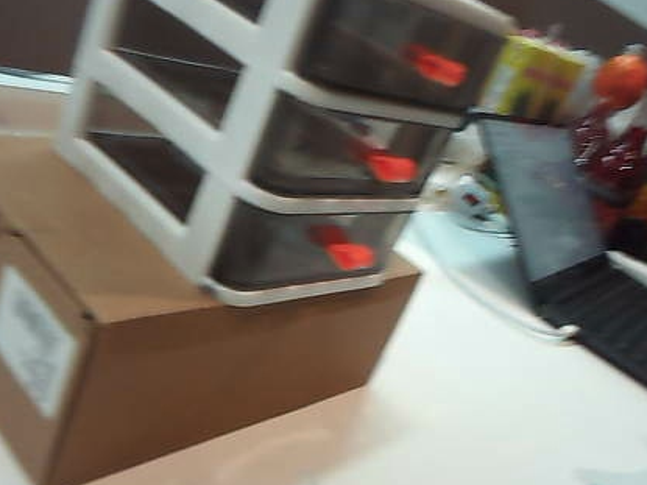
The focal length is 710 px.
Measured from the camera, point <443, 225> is 87 centimetres away.
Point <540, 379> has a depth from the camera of 59 centimetres.
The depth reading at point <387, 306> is 44 centimetres.
